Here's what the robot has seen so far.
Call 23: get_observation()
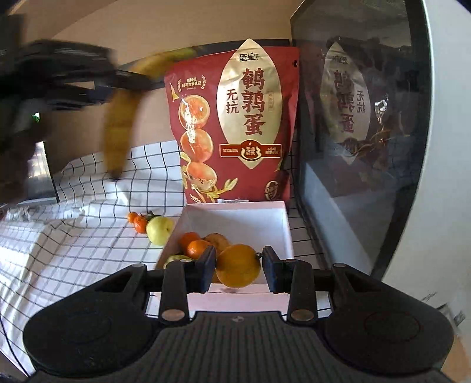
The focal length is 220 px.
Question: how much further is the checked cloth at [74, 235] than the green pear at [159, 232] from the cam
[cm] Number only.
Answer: 7.2

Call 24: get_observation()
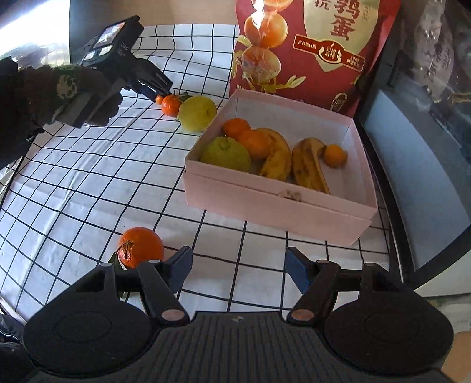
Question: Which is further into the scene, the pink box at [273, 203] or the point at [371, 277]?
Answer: pink box at [273, 203]

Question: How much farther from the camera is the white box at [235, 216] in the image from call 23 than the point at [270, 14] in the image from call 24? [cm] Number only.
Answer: 16.6

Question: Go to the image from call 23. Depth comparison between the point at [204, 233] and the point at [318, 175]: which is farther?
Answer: point at [204, 233]

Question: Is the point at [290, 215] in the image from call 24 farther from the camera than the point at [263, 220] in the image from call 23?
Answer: No

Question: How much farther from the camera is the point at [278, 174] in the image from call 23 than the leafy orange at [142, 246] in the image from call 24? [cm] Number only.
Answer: 23.4

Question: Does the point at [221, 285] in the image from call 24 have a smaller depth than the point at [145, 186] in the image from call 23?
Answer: Yes

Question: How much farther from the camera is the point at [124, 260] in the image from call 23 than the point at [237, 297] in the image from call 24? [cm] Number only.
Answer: 20.5

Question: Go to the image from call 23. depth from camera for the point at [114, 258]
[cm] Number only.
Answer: 39.9

